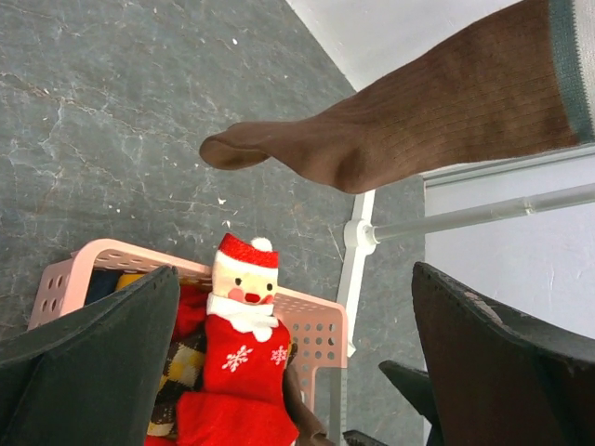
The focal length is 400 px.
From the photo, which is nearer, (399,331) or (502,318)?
(502,318)

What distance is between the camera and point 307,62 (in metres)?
0.62

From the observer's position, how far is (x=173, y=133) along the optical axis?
0.39 meters

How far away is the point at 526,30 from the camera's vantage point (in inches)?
7.42

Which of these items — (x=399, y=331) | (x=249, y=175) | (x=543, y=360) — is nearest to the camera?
(x=543, y=360)

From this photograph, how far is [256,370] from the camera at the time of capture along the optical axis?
0.30 meters

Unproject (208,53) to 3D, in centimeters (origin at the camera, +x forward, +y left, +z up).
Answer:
(44.6, 9.9, 18.9)

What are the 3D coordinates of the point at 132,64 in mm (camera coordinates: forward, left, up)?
(365, 150, 144)

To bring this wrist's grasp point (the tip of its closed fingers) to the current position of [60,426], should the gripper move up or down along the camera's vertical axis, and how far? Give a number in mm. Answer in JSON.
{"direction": "down", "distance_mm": 19}

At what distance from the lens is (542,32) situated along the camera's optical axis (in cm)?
18.5

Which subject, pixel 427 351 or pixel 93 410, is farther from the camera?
pixel 427 351

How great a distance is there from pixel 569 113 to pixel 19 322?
345mm

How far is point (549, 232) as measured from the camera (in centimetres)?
81.8

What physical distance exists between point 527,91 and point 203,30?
0.36 m

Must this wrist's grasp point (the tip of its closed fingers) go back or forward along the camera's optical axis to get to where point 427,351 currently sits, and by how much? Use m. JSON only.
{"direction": "back", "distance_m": 0.021}

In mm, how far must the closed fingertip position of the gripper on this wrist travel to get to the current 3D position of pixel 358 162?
109

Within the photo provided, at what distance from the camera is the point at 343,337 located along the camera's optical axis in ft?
1.40

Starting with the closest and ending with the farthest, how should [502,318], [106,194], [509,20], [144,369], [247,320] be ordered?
[502,318]
[144,369]
[509,20]
[247,320]
[106,194]

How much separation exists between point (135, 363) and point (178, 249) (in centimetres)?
27.6

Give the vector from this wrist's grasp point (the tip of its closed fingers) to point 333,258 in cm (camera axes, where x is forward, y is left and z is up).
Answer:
(44.5, -5.4, -3.4)

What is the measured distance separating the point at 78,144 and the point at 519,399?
1.097 feet

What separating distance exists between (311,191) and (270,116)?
12.1cm

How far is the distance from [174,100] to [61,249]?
18.2 centimetres

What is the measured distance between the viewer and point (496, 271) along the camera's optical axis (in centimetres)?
84.7

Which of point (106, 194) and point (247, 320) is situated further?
point (106, 194)

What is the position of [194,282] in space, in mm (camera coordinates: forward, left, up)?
(308, 79, -46)

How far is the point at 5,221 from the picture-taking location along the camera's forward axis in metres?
0.27
